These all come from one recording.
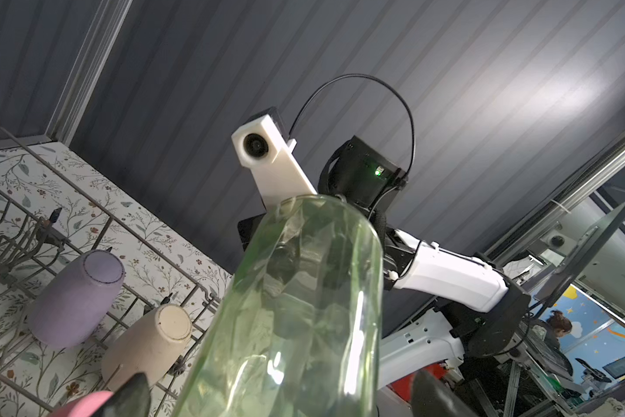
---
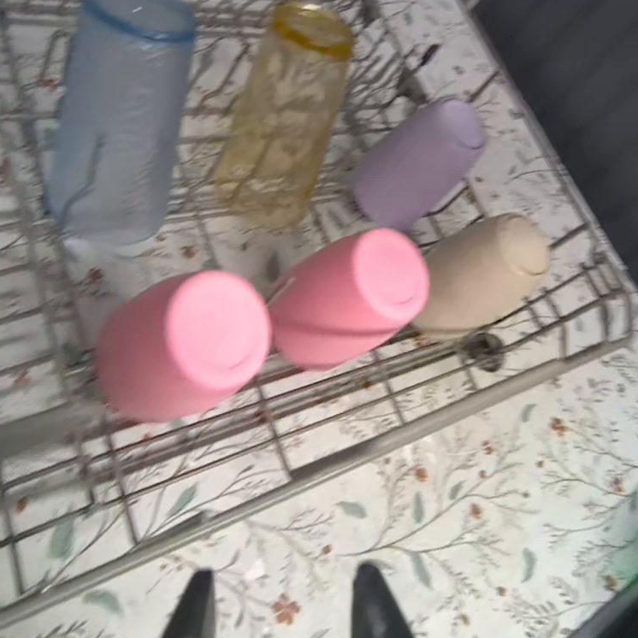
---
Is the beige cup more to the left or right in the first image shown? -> left
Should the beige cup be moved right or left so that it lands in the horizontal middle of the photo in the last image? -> left
